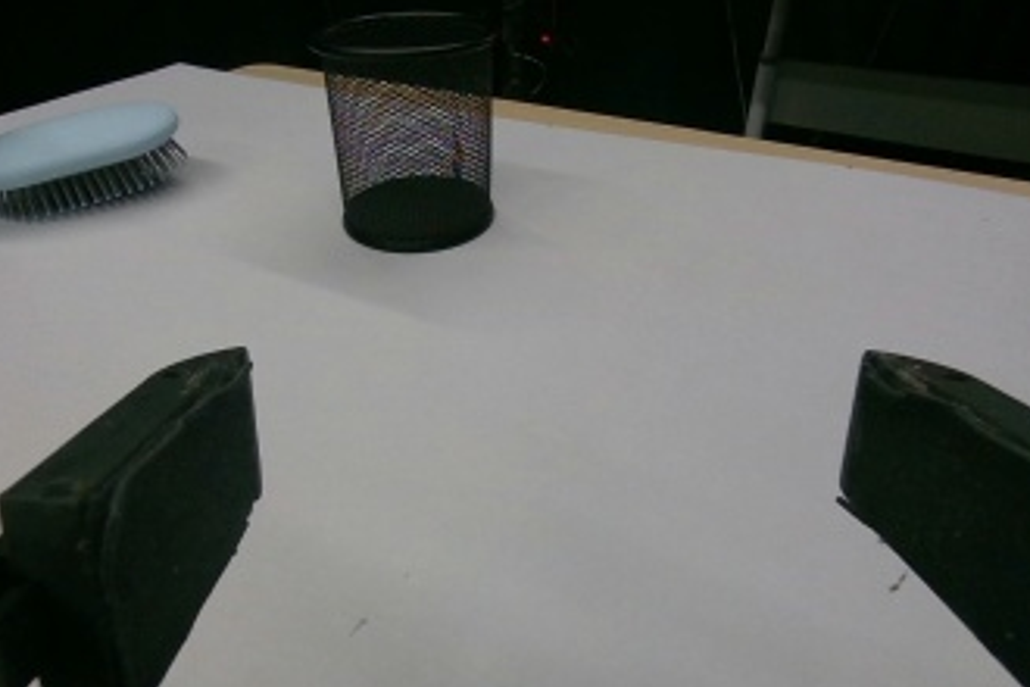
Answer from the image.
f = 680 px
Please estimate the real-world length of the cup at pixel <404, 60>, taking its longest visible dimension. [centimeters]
12 cm.
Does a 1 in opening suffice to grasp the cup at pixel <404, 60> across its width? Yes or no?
No.
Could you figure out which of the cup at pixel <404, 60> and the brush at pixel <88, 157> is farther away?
The brush sits farther back.
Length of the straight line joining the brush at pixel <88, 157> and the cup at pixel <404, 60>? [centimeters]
Straight line: 22 cm.
